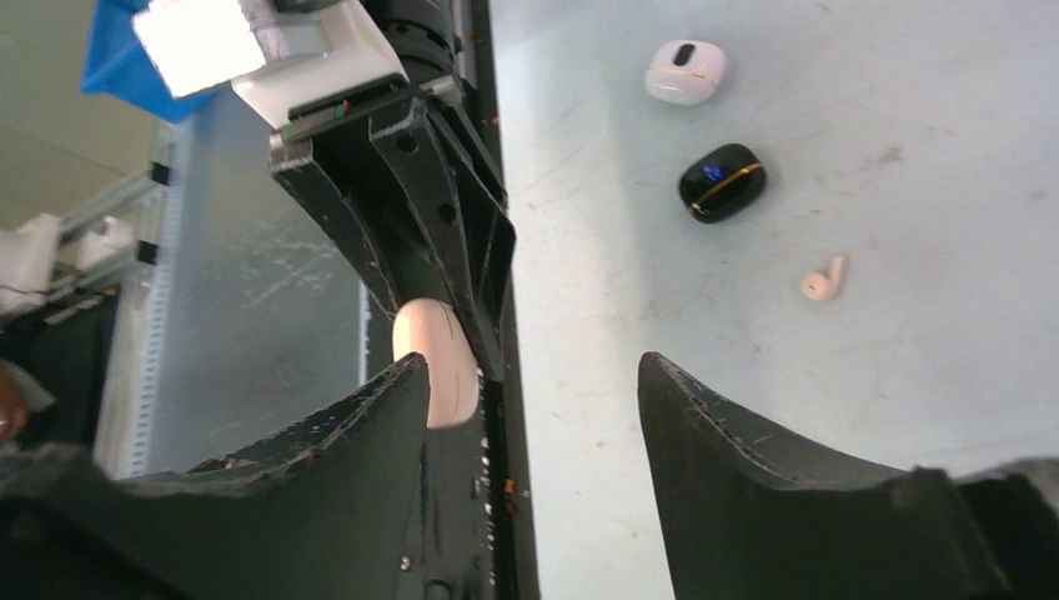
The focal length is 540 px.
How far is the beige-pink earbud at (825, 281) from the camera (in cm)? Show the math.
Actual size: about 2.7 cm
Edges: (806, 295), (843, 270)
Apparent size = sqrt((843 - 806)^2 + (295 - 270)^2) = 45 px
Distance from the camera = focal length * actual size / apparent size = 540 * 2.7 / 45 = 32.4 cm
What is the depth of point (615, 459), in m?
0.354
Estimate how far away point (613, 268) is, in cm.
39.0
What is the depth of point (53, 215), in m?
0.874
